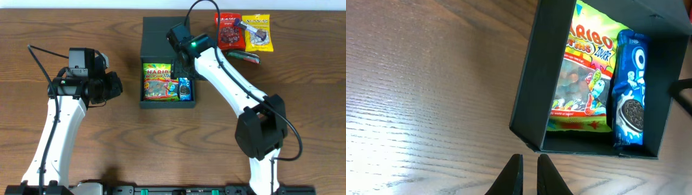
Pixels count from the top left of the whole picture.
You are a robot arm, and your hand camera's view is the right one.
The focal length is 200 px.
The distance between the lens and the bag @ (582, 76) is 0.269 m.
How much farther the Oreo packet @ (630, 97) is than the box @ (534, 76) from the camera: 0.044 m.
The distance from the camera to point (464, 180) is 0.252 m.
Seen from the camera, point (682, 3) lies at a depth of 0.268 m.
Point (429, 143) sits 0.231 m from the camera.
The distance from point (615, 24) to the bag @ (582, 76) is 0.090 m.
